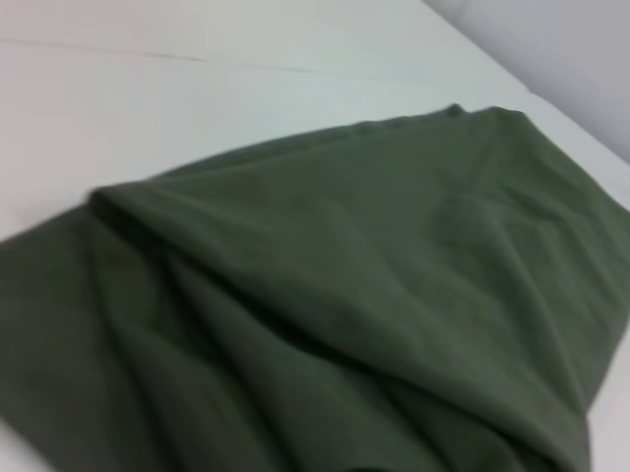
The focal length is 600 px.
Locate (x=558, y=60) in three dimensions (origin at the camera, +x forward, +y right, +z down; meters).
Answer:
(0.868, 0.358, -0.258)

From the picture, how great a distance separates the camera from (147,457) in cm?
19.0

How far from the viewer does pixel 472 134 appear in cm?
52.3

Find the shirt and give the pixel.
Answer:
[345,295]

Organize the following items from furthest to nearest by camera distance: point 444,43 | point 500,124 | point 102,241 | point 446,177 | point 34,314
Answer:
point 444,43, point 500,124, point 446,177, point 102,241, point 34,314

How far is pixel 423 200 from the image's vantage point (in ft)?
1.359

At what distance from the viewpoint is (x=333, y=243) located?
1.017 ft

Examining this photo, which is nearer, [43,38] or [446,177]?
[43,38]

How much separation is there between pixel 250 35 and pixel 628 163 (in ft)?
1.890

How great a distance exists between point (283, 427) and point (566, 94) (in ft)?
2.652

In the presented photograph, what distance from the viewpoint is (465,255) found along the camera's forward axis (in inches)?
14.53

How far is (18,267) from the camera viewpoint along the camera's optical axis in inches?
8.84

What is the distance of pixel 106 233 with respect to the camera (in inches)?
9.81

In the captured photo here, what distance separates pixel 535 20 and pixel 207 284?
817 millimetres

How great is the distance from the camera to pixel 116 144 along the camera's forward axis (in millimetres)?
315

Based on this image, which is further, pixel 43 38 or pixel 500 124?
pixel 500 124

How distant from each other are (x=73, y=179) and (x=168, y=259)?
72mm

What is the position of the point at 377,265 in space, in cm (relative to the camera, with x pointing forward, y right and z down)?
(32.0, 3.7, 1.3)
